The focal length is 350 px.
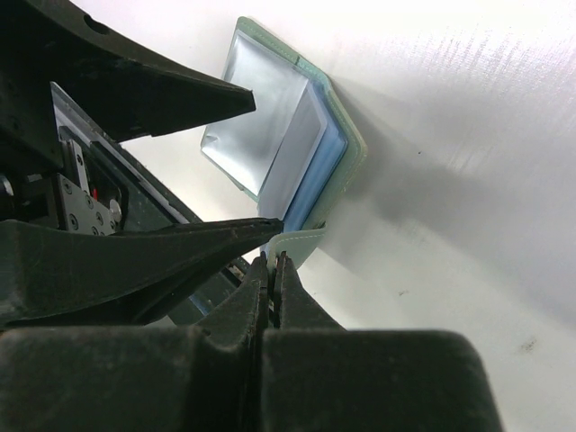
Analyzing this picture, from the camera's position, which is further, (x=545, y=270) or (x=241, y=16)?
(x=241, y=16)

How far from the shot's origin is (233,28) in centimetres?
24.0

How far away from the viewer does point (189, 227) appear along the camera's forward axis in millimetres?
133

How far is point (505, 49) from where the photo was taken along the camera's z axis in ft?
0.466

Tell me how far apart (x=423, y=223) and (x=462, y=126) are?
0.051m

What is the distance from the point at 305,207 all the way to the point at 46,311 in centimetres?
11.3

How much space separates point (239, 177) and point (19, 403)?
23.0 centimetres

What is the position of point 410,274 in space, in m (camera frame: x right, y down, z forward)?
(0.067, 0.031, 0.195)

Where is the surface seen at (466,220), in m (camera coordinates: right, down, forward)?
(0.084, 0.001, 0.168)

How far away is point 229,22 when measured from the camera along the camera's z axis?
242 mm

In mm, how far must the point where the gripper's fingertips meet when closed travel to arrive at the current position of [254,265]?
18

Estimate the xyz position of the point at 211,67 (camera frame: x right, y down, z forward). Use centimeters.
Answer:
(-6.0, -11.4, 26.6)

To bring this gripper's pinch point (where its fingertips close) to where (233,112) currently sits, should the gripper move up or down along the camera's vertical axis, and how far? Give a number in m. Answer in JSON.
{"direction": "up", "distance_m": 0.077}

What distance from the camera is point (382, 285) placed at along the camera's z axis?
20.9 cm

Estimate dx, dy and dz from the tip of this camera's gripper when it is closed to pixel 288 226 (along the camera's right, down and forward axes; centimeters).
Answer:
(0.5, -1.5, 3.0)

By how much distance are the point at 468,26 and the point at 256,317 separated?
0.490 feet

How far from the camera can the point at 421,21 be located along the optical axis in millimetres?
161

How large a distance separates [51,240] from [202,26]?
23.2 centimetres

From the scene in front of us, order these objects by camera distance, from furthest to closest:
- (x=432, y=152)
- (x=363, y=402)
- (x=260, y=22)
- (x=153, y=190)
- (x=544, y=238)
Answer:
(x=153, y=190)
(x=260, y=22)
(x=432, y=152)
(x=544, y=238)
(x=363, y=402)

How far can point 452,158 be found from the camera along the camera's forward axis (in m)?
0.166

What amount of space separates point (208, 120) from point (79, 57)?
69 millimetres

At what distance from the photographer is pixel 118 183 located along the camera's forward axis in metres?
0.421

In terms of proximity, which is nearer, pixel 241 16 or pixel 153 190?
pixel 241 16

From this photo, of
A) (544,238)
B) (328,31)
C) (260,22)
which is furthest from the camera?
(260,22)

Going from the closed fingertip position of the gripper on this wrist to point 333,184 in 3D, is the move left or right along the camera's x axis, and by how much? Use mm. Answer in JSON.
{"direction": "right", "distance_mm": 25}

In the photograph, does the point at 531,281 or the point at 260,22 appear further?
the point at 260,22

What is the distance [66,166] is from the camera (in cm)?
14.6
